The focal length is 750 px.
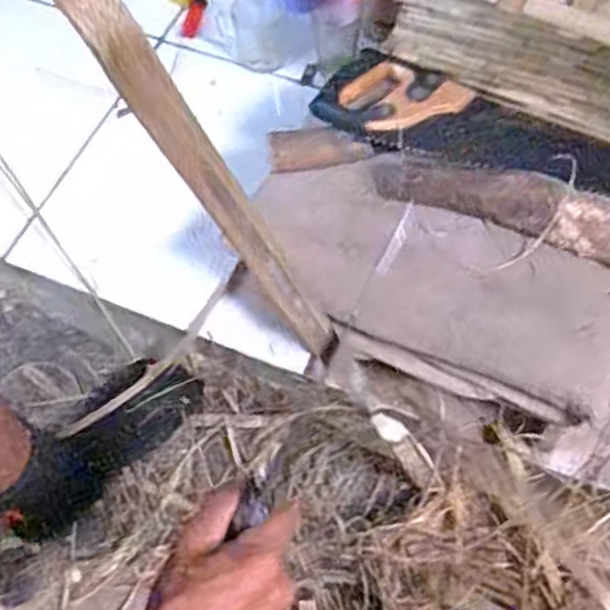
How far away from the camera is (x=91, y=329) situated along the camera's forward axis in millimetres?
925

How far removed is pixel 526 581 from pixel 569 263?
0.969 ft

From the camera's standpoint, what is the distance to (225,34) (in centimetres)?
103.3

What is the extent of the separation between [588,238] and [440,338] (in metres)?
0.17

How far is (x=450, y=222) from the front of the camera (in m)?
0.72

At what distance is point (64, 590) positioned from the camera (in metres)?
0.80

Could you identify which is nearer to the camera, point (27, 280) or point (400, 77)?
point (400, 77)

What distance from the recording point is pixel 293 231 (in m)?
0.75

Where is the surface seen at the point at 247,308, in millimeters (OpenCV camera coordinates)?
(-66, 3, 867)

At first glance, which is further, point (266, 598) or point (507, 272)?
point (507, 272)

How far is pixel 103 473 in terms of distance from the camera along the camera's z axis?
83.9cm

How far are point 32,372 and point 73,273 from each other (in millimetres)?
126

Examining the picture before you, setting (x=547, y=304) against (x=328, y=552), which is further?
(x=328, y=552)

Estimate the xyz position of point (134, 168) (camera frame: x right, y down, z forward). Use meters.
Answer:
(-0.221, -0.177, 0.972)

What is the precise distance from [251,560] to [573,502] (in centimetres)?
41.1

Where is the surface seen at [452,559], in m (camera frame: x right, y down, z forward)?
(0.142, 0.244, 0.724)

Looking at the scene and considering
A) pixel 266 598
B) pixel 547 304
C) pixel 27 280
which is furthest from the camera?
pixel 27 280

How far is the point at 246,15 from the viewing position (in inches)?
40.32

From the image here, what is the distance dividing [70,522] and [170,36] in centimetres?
68.0

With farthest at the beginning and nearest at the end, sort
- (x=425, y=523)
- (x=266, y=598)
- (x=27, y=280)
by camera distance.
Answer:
(x=27, y=280), (x=425, y=523), (x=266, y=598)

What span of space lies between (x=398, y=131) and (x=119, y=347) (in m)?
0.42

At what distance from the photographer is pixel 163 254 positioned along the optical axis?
912 millimetres

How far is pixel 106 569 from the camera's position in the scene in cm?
79.9
